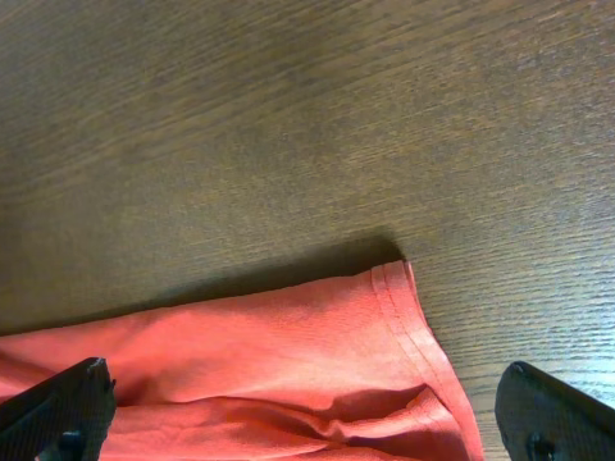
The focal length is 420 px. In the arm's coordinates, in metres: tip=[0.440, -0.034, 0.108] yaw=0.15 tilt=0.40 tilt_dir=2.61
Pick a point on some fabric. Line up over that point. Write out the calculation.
Fabric: pixel (299, 372)
Where the gripper would land: (376, 266)
Gap right in the image: about -0.038 m
Gap up in the image: about -0.061 m
Image right, in the arm's axes = (cos(yaw), sin(yaw)) = (cos(0.15), sin(0.15)) = (0.989, 0.149)
Image up, in the arm's axes = (-sin(yaw), cos(yaw)) = (-0.149, 0.989)
Move = gap right * image right + gap up * image up = -0.038 * (0.989, 0.149) + (-0.061) * (-0.149, 0.989) = (-0.028, -0.066) m
Target = tip + move = (0.440, -0.034) + (-0.028, -0.066) = (0.412, -0.100) m
Length of the move = sqrt((-0.028)^2 + (-0.066)^2) = 0.072 m
Lined up already (within 0.02 m)? 0.072 >= 0.02, so no
